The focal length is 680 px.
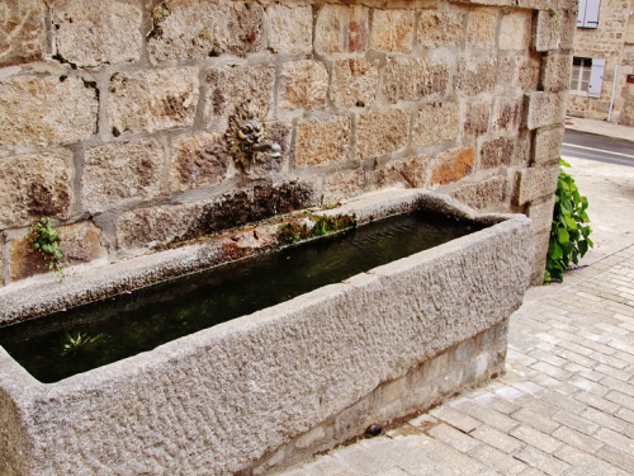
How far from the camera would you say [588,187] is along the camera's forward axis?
9550 millimetres

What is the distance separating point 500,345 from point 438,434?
0.76 metres

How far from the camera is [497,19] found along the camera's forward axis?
4.16 metres

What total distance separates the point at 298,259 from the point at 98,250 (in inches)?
34.6

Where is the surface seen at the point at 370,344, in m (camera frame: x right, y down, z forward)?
(0.20, 0.40, 2.58)

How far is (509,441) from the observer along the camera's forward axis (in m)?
2.92

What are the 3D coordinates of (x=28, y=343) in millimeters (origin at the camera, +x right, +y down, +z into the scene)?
(-909, 331, 2158)

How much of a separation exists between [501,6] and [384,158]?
4.30ft

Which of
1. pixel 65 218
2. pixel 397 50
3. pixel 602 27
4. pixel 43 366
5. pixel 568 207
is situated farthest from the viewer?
pixel 602 27

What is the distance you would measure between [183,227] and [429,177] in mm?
1744

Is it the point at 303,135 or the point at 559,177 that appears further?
the point at 559,177

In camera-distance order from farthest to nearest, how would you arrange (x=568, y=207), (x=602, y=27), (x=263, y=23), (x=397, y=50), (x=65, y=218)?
(x=602, y=27), (x=568, y=207), (x=397, y=50), (x=263, y=23), (x=65, y=218)

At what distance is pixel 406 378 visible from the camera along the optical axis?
289cm

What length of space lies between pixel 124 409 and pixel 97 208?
914 mm

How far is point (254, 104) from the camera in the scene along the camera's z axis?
2928 millimetres

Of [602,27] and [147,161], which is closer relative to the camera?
[147,161]

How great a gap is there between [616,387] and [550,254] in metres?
1.99

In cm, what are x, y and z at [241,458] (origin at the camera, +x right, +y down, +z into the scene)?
(-24, 71, 221)

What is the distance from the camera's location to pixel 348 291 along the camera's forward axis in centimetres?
243

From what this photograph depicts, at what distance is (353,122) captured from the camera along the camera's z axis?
3.42 meters

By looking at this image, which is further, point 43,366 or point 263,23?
point 263,23

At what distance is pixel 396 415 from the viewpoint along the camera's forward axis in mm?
2892

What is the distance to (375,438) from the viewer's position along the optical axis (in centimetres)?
276
